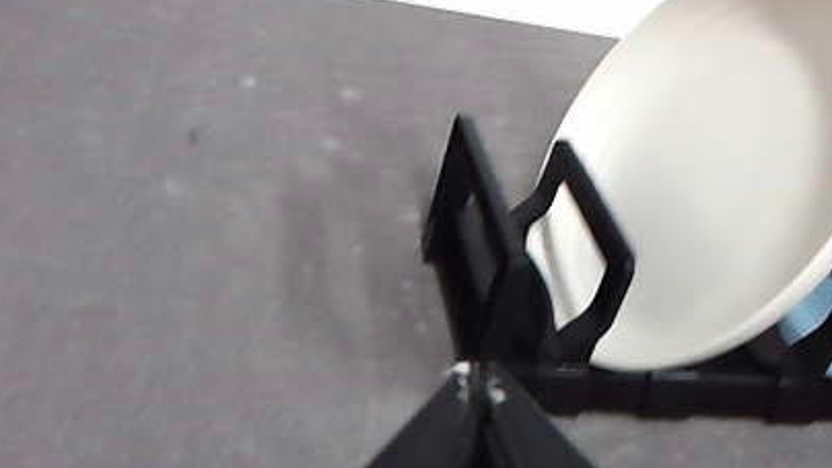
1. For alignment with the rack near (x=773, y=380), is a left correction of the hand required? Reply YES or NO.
NO
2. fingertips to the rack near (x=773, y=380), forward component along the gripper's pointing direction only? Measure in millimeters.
263
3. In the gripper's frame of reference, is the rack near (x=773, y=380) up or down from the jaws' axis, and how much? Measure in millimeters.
down by 150
